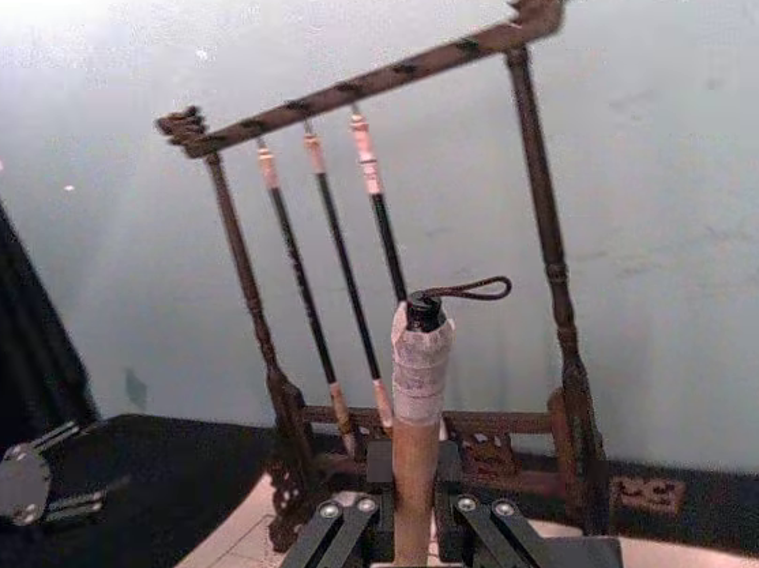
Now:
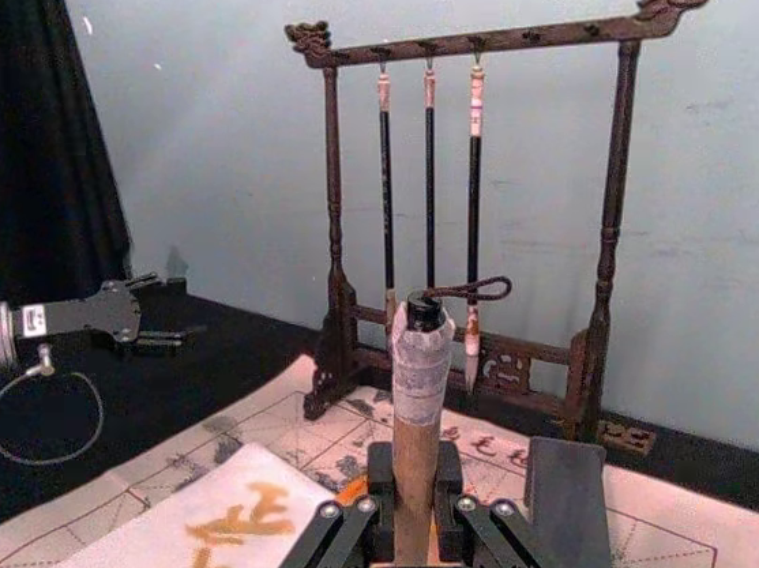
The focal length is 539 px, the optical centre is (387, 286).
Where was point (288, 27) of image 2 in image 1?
[160, 121]
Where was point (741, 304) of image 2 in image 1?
[736, 310]
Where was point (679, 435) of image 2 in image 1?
[709, 476]
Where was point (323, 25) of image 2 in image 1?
[193, 110]
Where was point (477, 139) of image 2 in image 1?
[379, 196]
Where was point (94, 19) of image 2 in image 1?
[2, 155]
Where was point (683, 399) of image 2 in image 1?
[702, 432]
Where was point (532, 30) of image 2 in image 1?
[403, 63]
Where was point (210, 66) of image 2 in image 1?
[117, 175]
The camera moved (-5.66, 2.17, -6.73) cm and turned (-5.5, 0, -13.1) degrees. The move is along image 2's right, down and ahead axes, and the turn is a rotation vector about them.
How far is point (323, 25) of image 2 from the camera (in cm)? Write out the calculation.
Match in image 1: (193, 110)
Lens distortion: small
Without the rotation = (193, 110) rotated by (5.5, 0, 13.1) degrees = (238, 9)
Shift in x = 238 - 323 = -85 px
Pixels from centre = 238 - 387 = -149 px
Depth = (focal length * move right - pixels from centre * move ahead) / shift = (539 * (-5.66) - (-149) * (-6.73)) / (-85) = (-3050.74 - 1002.77) / (-85) = -4053.51 / (-85) = 47.7 cm
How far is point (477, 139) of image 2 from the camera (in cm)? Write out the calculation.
Match in image 1: (379, 196)
Lens distortion: small
Without the rotation = (379, 196) rotated by (5.5, 0, 13.1) degrees = (406, 143)
Shift in x = 406 - 477 = -71 px
Pixels from centre = 406 - 387 = 19 px
Depth = (focal length * move right - pixels from centre * move ahead) / shift = (539 * (-5.66) - 19 * (-6.73)) / (-71) = (-3050.74 - (-127.87)) / (-71) = -2922.87 / (-71) = 41.2 cm
